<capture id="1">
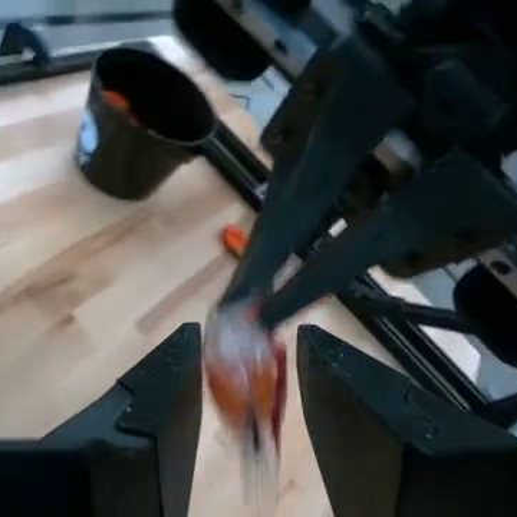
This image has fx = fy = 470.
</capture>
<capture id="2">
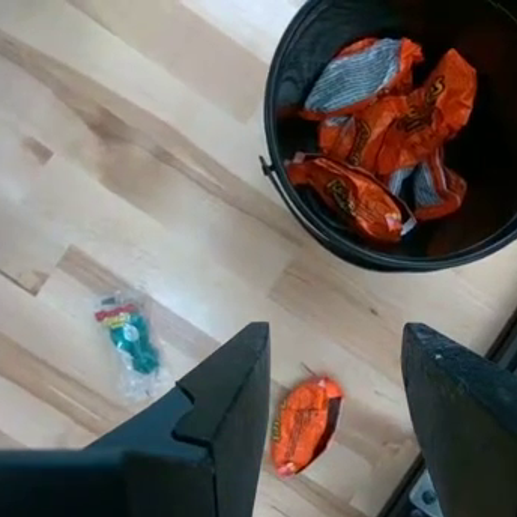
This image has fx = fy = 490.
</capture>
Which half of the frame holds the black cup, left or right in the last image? Right
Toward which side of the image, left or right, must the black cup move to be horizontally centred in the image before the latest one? Right
